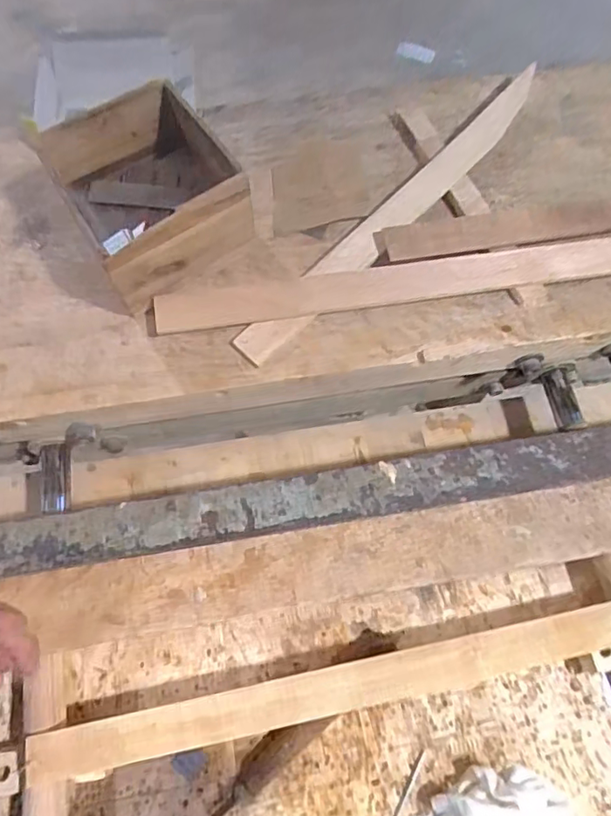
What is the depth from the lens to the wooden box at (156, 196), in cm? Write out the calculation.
Opposite edges: (102, 103), (199, 271)
True size parallel to the image plane: about 16.4 cm
Size in pixels = sqrt((199 - 102)^2 + (271 - 103)^2) = 194 px
Focal length: about 560 px
Distance = focal length * true size / size in pixels = 560 * 16.4 / 194 = 47.3 cm
